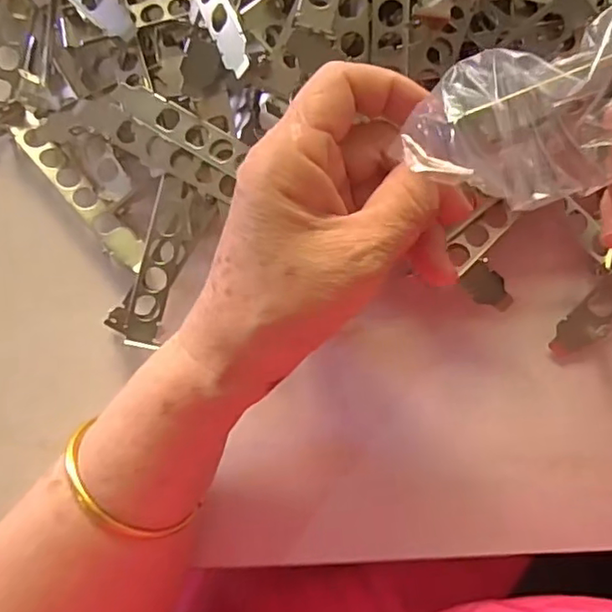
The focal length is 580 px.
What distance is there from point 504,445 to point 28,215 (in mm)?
294

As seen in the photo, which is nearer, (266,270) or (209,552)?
(266,270)

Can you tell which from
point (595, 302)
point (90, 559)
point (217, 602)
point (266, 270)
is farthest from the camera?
point (217, 602)

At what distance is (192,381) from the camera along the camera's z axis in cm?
23.7

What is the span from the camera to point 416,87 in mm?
232

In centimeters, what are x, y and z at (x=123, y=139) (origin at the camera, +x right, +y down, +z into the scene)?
(-9.9, -9.1, 31.7)

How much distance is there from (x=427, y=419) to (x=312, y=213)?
154 mm

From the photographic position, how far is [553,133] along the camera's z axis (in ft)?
0.692

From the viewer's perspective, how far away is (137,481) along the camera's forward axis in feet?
0.804

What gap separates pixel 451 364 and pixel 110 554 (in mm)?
188

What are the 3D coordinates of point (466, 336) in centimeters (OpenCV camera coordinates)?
(8.8, 1.6, 31.8)

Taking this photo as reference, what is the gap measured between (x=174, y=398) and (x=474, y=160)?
14.9 centimetres

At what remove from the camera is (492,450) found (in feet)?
1.028

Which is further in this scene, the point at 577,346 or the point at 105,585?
the point at 577,346

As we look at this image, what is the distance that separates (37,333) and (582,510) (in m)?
0.310

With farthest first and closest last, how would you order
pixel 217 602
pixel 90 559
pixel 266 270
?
1. pixel 217 602
2. pixel 90 559
3. pixel 266 270

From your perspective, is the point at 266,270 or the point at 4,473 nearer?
the point at 266,270

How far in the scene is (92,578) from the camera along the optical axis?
258 millimetres

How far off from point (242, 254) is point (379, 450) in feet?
0.505

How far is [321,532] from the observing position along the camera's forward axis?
1.052 ft

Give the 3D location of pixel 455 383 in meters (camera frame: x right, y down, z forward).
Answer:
(0.082, 0.042, 0.319)

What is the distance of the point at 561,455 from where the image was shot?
31.1 centimetres

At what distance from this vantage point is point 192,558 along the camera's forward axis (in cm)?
30.6
